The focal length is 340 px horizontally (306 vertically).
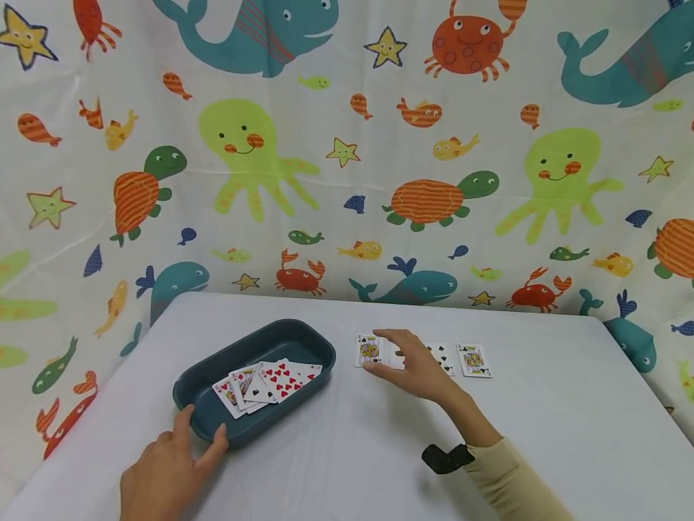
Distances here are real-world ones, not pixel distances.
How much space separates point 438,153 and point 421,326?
16.17 inches

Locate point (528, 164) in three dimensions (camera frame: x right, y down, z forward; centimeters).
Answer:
(34.5, -20.2, 61.4)

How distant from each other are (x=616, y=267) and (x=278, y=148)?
80.8 cm

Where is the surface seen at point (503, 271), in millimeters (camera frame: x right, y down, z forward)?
(379, 29, 786)

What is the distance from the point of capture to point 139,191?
0.662 meters

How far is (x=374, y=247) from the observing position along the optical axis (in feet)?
2.536

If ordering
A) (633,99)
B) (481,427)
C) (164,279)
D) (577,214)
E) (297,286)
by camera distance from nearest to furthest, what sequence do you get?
(481,427), (633,99), (577,214), (164,279), (297,286)

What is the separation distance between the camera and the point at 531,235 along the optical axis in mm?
716

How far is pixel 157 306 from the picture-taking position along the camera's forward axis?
798 millimetres

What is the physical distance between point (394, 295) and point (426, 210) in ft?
0.899

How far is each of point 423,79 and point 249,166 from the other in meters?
0.377

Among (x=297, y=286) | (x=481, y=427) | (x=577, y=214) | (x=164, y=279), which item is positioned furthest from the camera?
(x=297, y=286)

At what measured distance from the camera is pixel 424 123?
0.594 meters

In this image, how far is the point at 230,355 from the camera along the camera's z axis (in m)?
0.629

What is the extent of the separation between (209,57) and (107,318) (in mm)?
520

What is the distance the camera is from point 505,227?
2.305ft

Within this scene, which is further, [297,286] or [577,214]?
[297,286]

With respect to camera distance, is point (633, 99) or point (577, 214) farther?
point (577, 214)

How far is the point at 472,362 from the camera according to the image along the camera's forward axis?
2.162ft

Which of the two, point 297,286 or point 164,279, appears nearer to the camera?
point 164,279

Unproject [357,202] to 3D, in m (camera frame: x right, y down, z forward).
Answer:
(0.023, -0.135, 0.706)

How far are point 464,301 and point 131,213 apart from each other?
762mm

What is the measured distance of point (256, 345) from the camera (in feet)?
2.152
